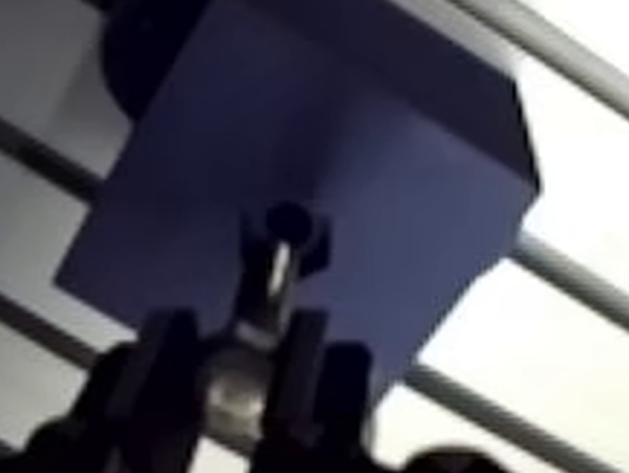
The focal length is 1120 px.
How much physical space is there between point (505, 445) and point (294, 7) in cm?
16.2

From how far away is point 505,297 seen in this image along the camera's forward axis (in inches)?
11.94

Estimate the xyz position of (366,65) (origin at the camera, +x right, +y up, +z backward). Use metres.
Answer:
(0.010, 0.033, -0.216)

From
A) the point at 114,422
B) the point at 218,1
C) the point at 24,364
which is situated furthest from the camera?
the point at 24,364

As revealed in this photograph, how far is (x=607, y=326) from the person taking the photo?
304mm

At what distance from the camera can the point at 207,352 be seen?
17.4cm

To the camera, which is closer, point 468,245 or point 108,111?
point 468,245

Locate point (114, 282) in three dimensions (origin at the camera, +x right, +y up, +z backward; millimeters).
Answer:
(-42, -10, -230)

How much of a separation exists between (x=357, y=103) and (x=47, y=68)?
4.43 inches

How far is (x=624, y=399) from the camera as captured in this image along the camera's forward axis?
1.028ft

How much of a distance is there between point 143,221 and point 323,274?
0.124ft

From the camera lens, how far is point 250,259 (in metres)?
0.195

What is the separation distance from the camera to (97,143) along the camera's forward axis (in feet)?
0.964

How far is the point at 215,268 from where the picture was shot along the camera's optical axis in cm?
22.6

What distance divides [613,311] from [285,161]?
133 millimetres

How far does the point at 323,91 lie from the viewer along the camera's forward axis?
0.686 ft

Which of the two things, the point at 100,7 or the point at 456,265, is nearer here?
the point at 456,265

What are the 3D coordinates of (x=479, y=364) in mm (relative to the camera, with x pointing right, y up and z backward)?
(47, -36, -313)

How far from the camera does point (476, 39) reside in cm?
27.2

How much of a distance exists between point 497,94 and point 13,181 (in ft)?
0.448

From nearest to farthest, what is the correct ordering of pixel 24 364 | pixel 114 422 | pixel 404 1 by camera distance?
pixel 114 422
pixel 404 1
pixel 24 364

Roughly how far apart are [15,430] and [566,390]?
0.170 metres

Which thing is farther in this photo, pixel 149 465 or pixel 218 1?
pixel 218 1
